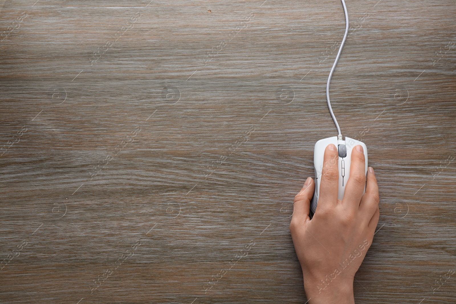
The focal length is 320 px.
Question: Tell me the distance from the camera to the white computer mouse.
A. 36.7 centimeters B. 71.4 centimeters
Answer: A

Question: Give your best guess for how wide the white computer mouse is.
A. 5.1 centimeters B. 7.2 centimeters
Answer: B

